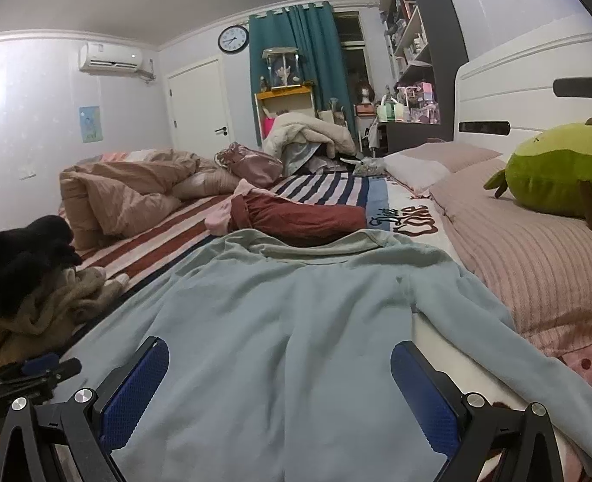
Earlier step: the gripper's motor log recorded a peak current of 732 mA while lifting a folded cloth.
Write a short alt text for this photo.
A robot gripper reaches towards clothes laid out on a bed in a cluttered bedroom.
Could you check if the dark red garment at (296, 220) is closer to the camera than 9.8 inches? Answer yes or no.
no
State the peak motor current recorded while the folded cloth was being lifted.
732 mA
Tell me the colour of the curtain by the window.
The curtain is teal.
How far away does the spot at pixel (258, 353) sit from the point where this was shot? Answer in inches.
9
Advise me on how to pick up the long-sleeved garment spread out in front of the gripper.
Pinch a fold of fabric and lift slowly.
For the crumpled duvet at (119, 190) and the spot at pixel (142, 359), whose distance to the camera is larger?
crumpled duvet at (119, 190)
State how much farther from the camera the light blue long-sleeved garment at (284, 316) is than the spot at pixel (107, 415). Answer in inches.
9
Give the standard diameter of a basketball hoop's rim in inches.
18 inches
